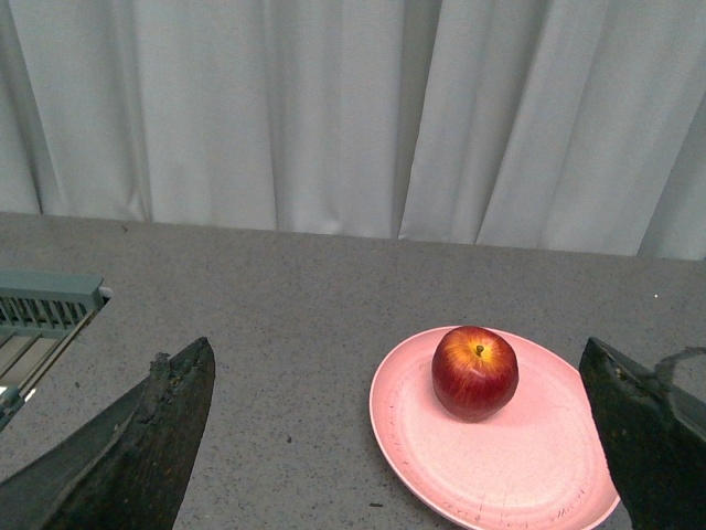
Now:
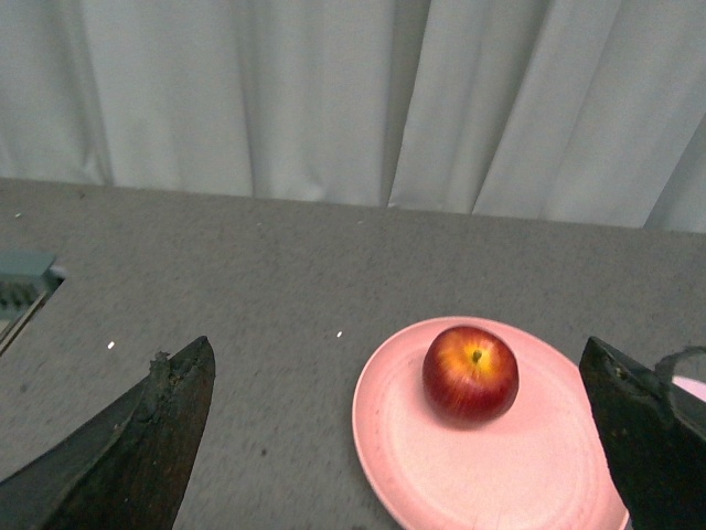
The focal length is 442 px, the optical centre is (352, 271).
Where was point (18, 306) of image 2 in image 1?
[67, 325]
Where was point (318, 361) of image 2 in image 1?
[337, 365]
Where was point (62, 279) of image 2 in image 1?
[108, 298]
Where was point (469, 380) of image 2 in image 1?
[472, 369]
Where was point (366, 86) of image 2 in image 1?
[378, 131]
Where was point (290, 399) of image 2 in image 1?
[313, 396]
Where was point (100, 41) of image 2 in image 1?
[152, 97]
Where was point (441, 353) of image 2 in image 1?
[448, 347]
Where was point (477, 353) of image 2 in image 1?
[479, 347]
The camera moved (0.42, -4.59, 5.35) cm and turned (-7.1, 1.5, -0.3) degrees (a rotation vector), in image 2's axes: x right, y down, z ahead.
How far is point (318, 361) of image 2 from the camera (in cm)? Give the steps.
Match in image 1: (337, 365)
Lens distortion: small
Corrected for the turn = (337, 365) rotated by (7.1, -1.5, 0.3) degrees = (325, 309)
Parallax in y = 309 - 361 = -52 px
Pixels from centre = 309 - 271 = 38 px
Depth = (focal length * move down - pixels from centre * move ahead) / parallax = (442 * (-4.59) - 38 * 5.35) / (-52) = (-2028.78 - 203.3) / (-52) = -2232.08 / (-52) = 42.9 cm
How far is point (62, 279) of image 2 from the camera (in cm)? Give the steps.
Match in image 1: (108, 298)
Lens distortion: small
Corrected for the turn = (108, 298) rotated by (7.1, -1.5, 0.3) degrees = (93, 242)
Parallax in y = 242 - 279 = -37 px
Pixels from centre = 242 - 271 = -29 px
Depth = (focal length * move down - pixels from centre * move ahead) / parallax = (442 * (-4.59) - (-29) * 5.35) / (-37) = (-2028.78 - (-155.15)) / (-37) = -1873.63 / (-37) = 50.6 cm
